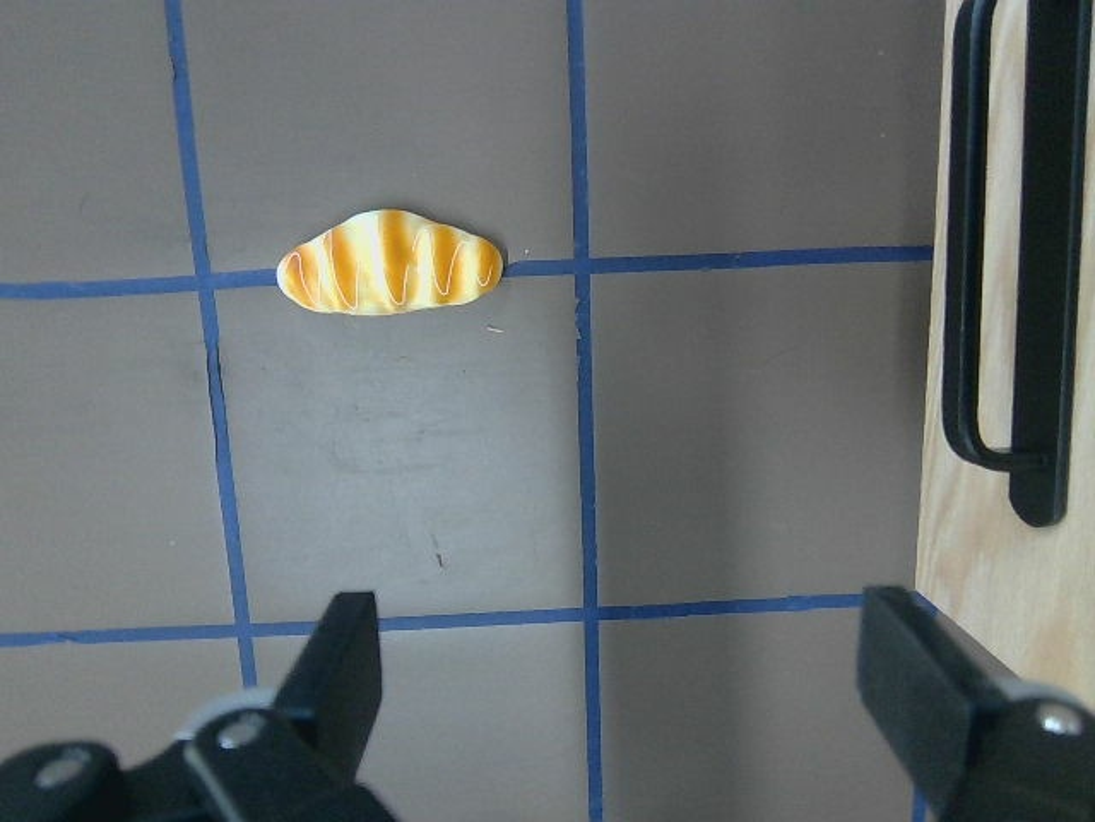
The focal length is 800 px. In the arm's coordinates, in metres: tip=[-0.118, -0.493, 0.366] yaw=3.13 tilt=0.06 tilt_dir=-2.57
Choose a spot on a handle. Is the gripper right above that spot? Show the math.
Handle: at (1054, 209)
Going straight down, the gripper lands at: (563, 371)
Offset right in the image: about 0.166 m
Offset up in the image: about 0.084 m
Image right, in the arm's axes = (cos(yaw), sin(yaw)) = (cos(3.13), sin(3.13)) = (-1.000, 0.012)
Image up, in the arm's axes = (-sin(yaw), cos(yaw)) = (-0.012, -1.000)
Move = offset right * image right + offset up * image up = 0.166 * (-1.000, 0.012) + 0.084 * (-0.012, -1.000) = (-0.167, -0.082) m
New position = tip + move = (-0.118, -0.493) + (-0.167, -0.082) = (-0.285, -0.575) m
Distance to move = sqrt((-0.167)^2 + (-0.082)^2) = 0.186 m
Lined up (within 0.02 m)? 0.186 >= 0.02, so no
